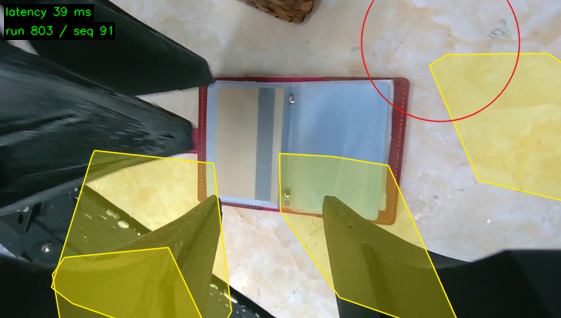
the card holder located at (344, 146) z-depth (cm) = 21
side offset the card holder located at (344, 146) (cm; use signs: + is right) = +5
